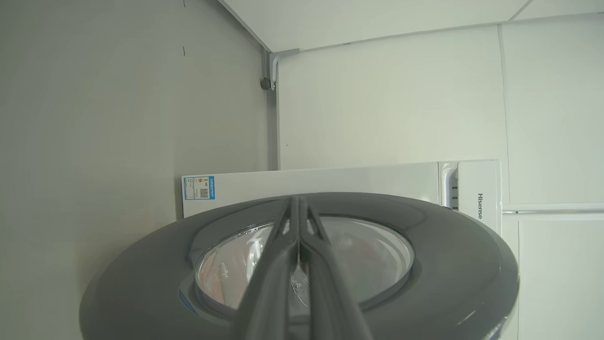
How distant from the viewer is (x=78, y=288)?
393 millimetres

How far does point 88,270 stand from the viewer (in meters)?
0.409

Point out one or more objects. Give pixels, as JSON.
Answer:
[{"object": "blue sticker", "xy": [198, 187]}, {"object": "door", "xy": [448, 255]}]
